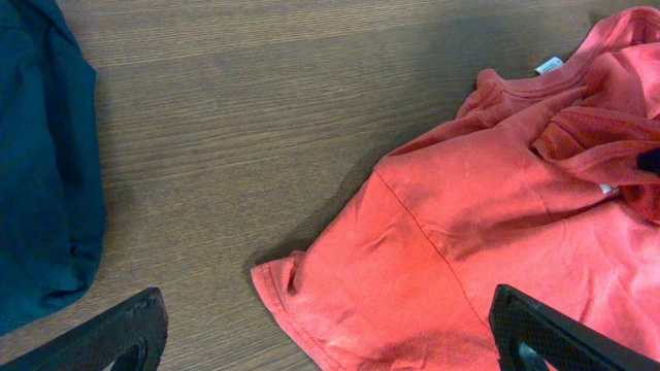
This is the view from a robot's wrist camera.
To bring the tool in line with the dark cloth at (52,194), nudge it left.
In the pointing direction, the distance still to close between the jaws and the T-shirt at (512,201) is 17.3 centimeters.
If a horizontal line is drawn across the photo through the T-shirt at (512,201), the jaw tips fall below it.
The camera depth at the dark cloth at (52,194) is 20.5 centimeters.
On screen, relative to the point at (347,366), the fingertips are higher.
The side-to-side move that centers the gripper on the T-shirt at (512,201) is 15.1 centimeters right.
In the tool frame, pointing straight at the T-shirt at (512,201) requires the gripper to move down.
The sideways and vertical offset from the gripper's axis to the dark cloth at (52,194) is 17.2 centimeters left and 2.2 centimeters down.
